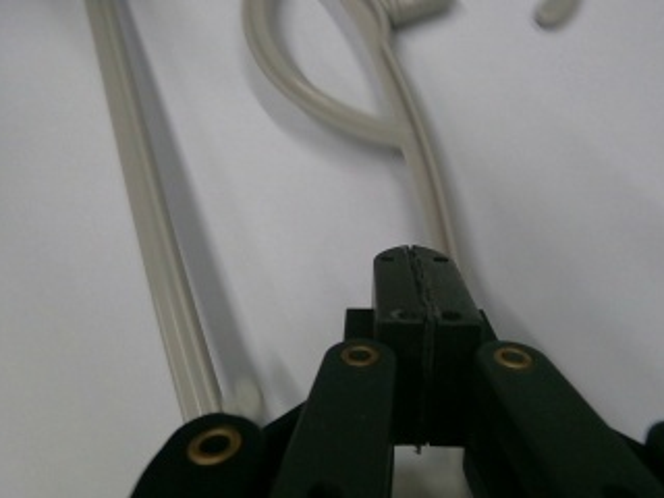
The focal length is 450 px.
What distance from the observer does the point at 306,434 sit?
0.177ft

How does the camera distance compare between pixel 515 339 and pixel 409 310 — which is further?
pixel 515 339

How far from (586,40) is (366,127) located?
0.304 feet

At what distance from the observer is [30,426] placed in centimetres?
14.3

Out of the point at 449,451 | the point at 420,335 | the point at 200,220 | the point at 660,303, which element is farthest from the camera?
the point at 200,220

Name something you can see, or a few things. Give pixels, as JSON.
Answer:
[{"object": "hanger", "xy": [424, 164]}]

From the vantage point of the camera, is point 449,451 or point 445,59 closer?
point 449,451

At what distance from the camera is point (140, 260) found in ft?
0.52

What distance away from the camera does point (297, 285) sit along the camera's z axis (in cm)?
14.7

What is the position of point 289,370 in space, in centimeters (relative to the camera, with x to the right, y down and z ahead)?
(-1.3, 3.7, 13.7)

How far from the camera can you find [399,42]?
0.18m

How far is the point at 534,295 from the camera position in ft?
0.44

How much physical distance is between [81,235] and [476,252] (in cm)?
13.7

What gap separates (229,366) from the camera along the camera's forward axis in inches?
5.53

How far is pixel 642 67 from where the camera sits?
158 millimetres

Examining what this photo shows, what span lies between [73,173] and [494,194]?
15.5 centimetres

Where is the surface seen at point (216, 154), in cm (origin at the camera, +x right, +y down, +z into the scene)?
(-4.2, -3.5, 17.0)

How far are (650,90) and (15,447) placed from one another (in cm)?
24.0
